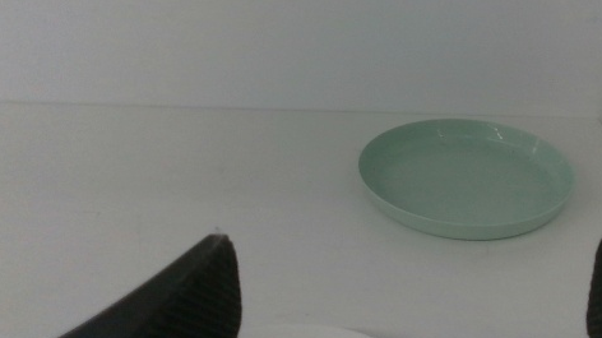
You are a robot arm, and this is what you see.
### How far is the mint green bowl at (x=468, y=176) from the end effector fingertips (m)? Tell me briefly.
0.401 m in a straight line.

